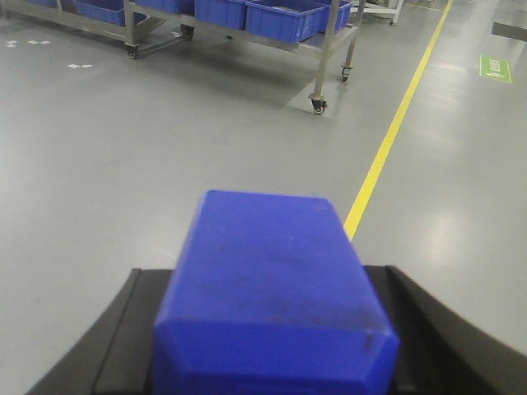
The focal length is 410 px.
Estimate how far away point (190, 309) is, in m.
0.075
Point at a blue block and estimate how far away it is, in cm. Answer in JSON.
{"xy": [272, 310], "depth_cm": 7.7}
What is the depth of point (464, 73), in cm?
340.9
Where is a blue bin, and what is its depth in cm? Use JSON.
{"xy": [281, 24], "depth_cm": 234.4}
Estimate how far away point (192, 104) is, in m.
2.461
